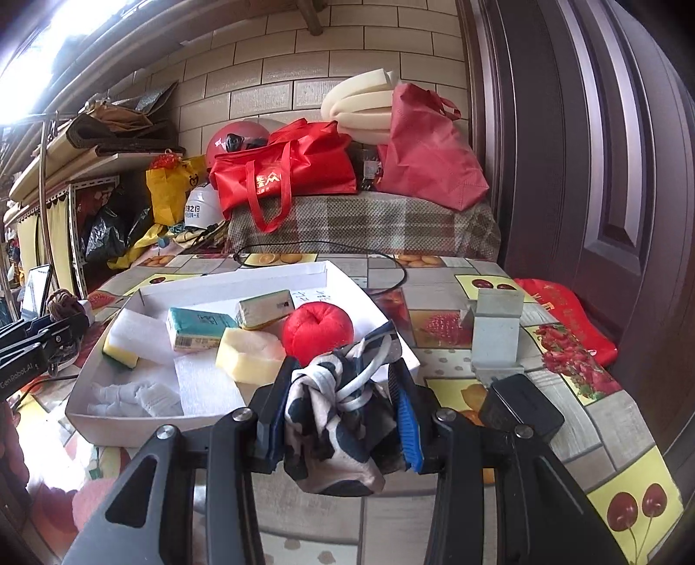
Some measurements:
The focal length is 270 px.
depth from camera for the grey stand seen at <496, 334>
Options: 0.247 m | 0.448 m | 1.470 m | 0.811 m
0.247 m
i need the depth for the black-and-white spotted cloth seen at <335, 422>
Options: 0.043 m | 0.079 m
0.079 m
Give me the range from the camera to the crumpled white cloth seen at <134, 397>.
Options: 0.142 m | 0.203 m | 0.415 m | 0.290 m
0.142 m
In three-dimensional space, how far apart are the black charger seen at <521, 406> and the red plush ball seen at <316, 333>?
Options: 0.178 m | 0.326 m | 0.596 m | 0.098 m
0.178 m
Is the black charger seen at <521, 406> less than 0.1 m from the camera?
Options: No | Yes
No
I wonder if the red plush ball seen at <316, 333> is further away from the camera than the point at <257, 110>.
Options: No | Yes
No
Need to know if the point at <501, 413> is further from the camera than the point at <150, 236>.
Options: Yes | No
No
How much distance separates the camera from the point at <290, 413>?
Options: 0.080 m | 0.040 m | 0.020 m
0.080 m
